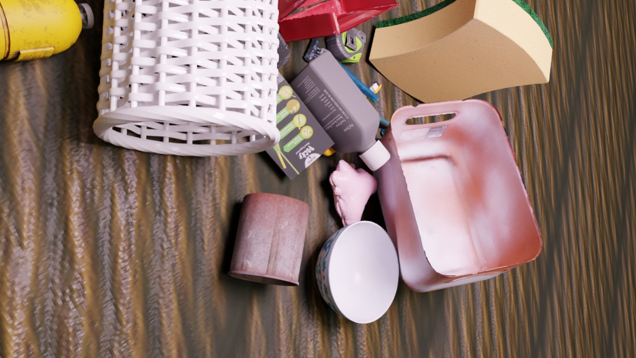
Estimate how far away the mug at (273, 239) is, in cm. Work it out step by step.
Opposite edges: (276, 194), (263, 283)
Actual size ≈ 11.8 cm
Size in pixels = sqrt((276 - 263)^2 + (283 - 194)^2) = 90 px
Focal length ≈ 570 px
Distance = focal length * actual size / size in pixels = 570 * 11.8 / 90 = 74.7 cm
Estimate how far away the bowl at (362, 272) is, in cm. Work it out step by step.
Opposite edges: (361, 220), (361, 324)
Actual size ≈ 15.1 cm
Size in pixels = 324 - 220 = 104 px
Distance = focal length * actual size / size in pixels = 570 * 15.1 / 104 = 82.8 cm
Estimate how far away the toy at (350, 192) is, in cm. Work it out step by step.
Opposite edges: (370, 174), (343, 225)
Actual size ≈ 8.8 cm
Size in pixels = sqrt((370 - 343)^2 + (225 - 174)^2) = 58 px
Distance = focal length * actual size / size in pixels = 570 * 8.8 / 58 = 86.5 cm
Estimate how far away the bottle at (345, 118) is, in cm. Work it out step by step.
Opposite edges: (309, 61), (382, 166)
Actual size ≈ 18.2 cm
Size in pixels = sqrt((382 - 309)^2 + (166 - 61)^2) = 128 px
Distance = focal length * actual size / size in pixels = 570 * 18.2 / 128 = 81.0 cm
